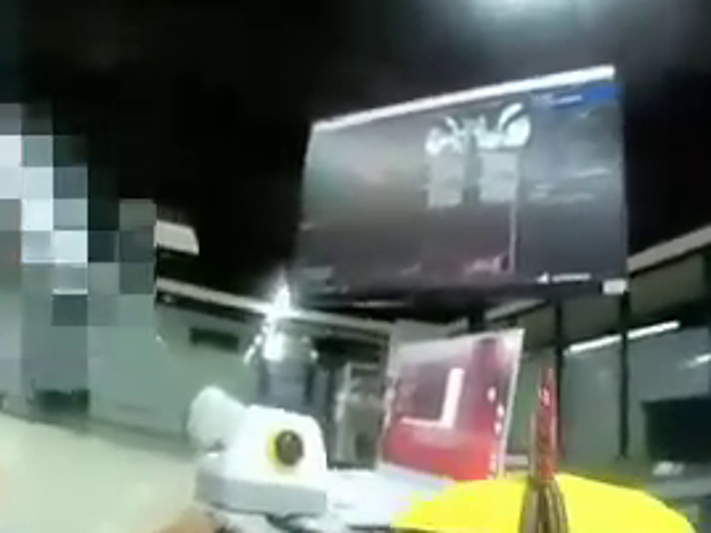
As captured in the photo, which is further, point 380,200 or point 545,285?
point 380,200

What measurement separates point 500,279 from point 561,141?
221 mm

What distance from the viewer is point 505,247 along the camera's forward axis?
780mm

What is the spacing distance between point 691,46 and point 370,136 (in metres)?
1.837

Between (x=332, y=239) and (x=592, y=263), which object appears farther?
(x=332, y=239)

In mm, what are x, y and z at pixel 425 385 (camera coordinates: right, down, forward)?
(109, 196, 909)

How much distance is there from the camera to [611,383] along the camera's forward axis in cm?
414.6

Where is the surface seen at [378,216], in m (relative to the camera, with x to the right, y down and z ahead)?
(0.037, -0.083, 0.938)

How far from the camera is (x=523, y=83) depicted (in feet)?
2.693

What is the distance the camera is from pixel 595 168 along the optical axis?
2.354 feet

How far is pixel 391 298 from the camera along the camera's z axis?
895mm

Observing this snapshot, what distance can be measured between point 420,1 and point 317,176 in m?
1.475

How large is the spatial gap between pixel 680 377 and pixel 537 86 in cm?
352.8

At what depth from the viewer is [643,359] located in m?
3.860

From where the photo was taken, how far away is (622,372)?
160.09 inches

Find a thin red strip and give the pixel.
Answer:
(545, 436)

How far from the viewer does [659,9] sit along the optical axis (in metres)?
1.839
